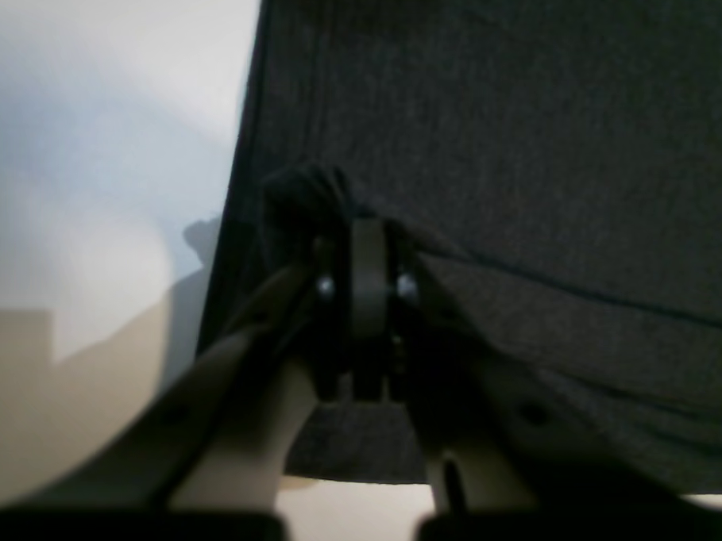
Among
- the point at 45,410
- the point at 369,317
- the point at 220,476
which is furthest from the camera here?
the point at 45,410

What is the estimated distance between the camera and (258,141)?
0.178 m

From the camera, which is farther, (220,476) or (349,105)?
(349,105)

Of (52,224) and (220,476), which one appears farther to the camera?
(52,224)

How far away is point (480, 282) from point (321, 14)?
13.5cm

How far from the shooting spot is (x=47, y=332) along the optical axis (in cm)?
16.0

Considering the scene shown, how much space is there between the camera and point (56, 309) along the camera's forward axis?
0.528 feet

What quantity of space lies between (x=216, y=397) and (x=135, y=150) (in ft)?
0.464

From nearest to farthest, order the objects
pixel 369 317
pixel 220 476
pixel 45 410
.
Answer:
pixel 220 476 → pixel 369 317 → pixel 45 410

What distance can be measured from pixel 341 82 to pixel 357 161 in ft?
0.114

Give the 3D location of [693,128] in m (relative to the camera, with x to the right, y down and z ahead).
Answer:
(0.184, -0.079, 0.238)

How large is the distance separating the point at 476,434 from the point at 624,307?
19.1 centimetres

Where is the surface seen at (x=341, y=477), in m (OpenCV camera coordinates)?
(-0.008, 0.084, 0.174)

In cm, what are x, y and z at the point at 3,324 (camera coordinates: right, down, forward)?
(-13.1, 2.0, 15.6)

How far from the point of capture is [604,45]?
22.6 cm

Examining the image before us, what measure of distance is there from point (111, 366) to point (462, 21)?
21.6cm

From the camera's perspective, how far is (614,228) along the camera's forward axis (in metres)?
0.223

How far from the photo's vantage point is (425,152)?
19.7 cm

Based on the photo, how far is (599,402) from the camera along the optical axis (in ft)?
0.667

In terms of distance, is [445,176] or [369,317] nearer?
[369,317]

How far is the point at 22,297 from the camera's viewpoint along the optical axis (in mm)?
158

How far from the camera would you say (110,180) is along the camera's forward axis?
16.7cm

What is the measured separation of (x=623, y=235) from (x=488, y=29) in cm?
12.4
